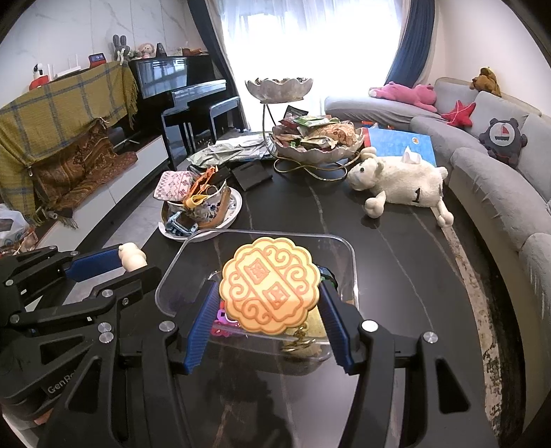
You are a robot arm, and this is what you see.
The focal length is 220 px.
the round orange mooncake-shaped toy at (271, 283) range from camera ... 0.113m.
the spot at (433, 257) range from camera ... 0.344m.
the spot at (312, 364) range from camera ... 0.237m.
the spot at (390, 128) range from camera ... 1.515m.
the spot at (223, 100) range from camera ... 1.995m.
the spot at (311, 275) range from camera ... 0.113m.
